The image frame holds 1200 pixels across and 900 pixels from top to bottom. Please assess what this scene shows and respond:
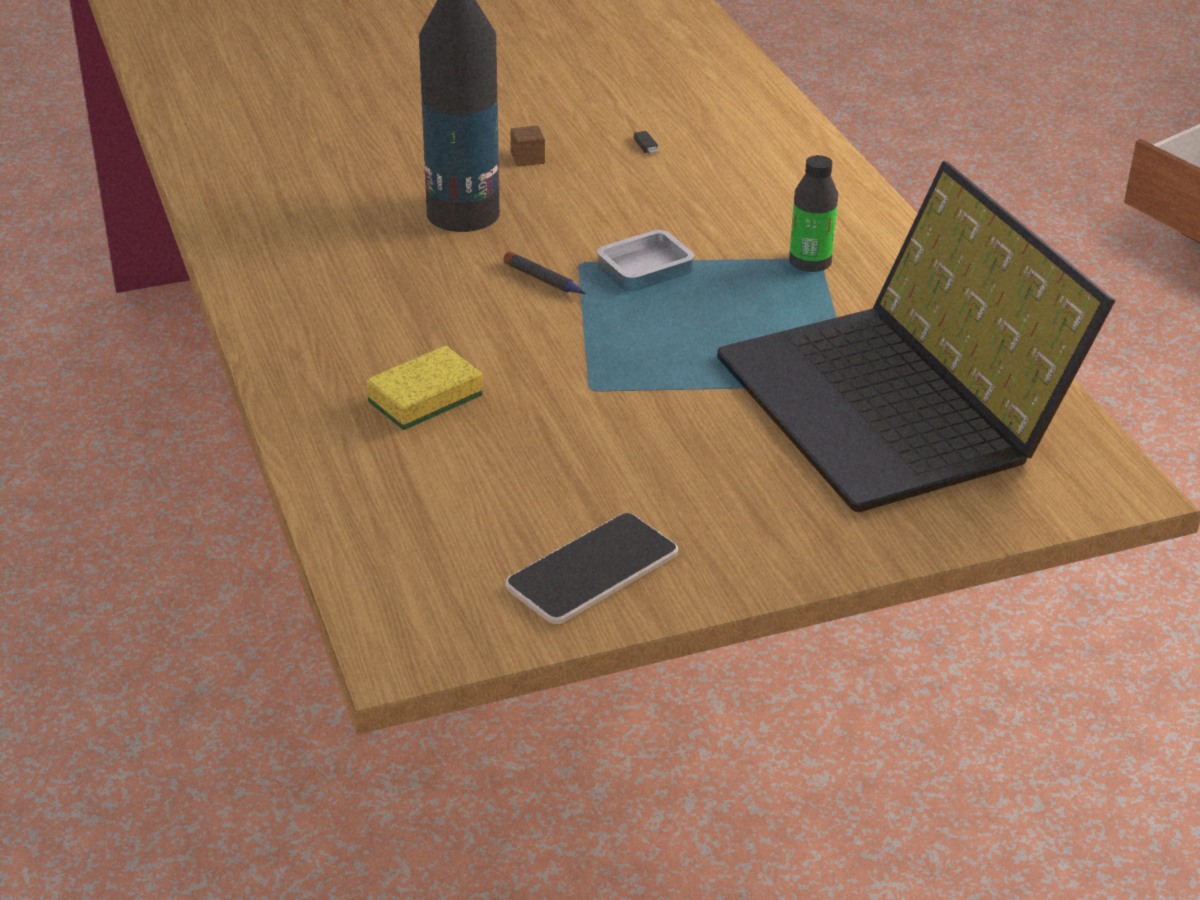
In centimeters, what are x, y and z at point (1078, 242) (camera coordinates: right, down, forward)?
(87.6, -38.0, 364.5)

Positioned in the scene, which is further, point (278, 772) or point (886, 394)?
point (278, 772)

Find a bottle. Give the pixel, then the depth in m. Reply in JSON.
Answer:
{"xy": [814, 217], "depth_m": 2.260}

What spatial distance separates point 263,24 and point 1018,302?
1274mm

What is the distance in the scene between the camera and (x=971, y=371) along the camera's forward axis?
81.99 inches

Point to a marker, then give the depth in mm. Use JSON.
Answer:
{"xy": [541, 273], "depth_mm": 2270}

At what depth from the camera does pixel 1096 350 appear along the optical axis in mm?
3364

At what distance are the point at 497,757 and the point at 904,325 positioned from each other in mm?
823

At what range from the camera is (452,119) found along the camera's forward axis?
2.277 m

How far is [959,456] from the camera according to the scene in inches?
78.90

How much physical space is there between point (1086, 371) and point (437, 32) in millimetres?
1509

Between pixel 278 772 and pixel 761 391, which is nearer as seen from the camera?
pixel 761 391

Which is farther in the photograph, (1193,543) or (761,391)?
(1193,543)

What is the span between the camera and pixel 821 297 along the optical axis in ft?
7.417

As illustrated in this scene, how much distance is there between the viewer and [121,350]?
3326 millimetres

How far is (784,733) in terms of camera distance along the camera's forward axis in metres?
2.633

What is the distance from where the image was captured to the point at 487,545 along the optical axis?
1.905m

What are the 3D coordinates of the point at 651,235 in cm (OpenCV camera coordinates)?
(6.0, -25.1, 233.0)

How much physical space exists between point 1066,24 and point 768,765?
2.388 metres
